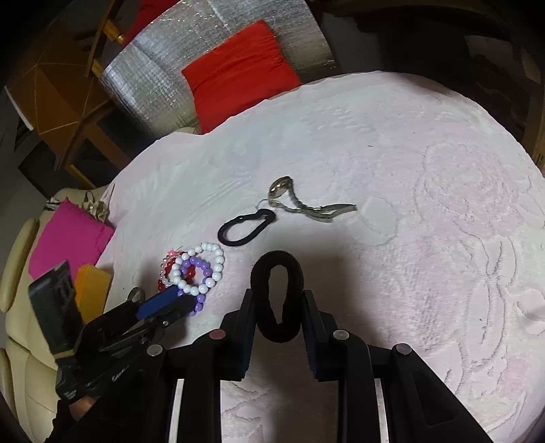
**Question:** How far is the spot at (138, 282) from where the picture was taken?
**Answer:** Somewhere near 28.3 centimetres.

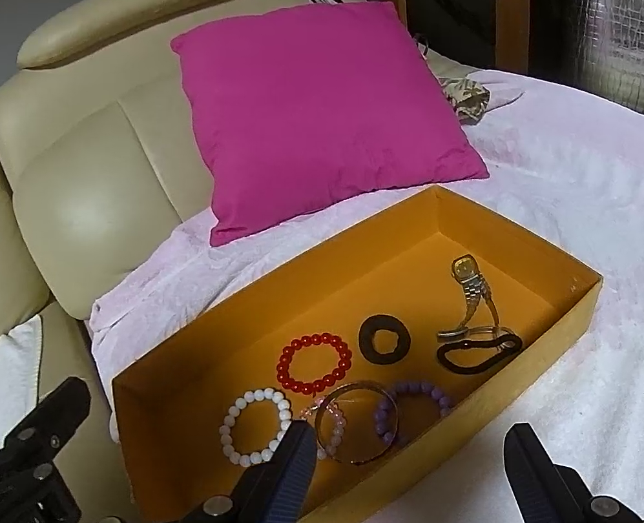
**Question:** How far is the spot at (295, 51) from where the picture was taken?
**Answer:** Somewhere near 51.2 centimetres.

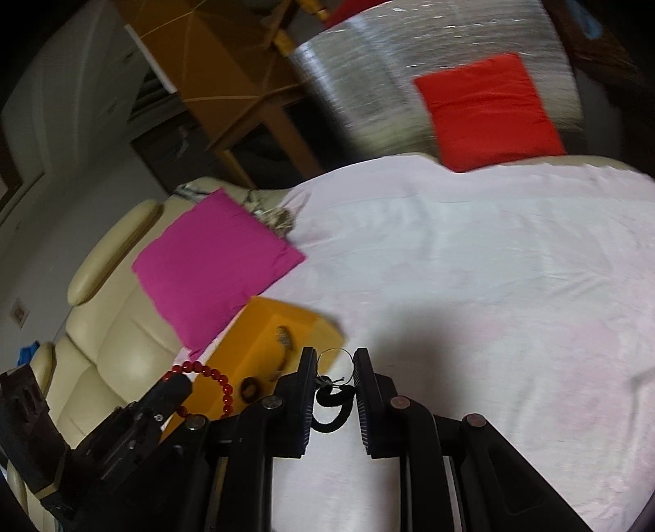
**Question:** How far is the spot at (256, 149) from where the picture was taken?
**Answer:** Somewhere near 88.2 centimetres.

